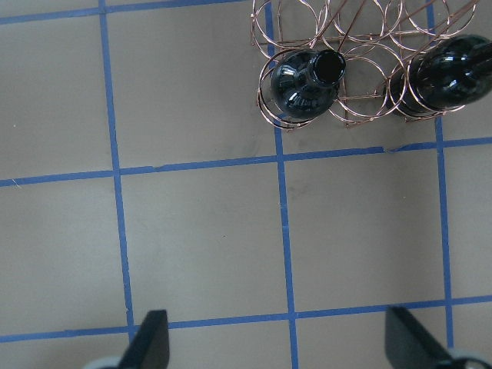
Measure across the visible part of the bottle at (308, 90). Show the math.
Physical size ≈ 6.8 cm
Endpoints: (308, 49), (308, 118)
Apparent size = 118 − 49 = 69 px
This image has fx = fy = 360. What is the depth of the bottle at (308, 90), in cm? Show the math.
Depth = focal length × physical size ÷ apparent size = 360 × 6.8 ÷ 69 = 35.5 cm
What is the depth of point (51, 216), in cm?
53.4
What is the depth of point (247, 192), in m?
0.53
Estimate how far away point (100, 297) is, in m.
0.54
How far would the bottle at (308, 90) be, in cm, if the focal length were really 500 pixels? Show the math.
Depth = focal length × physical size ÷ apparent size = 500 × 6.8 ÷ 69 = 49.3 cm
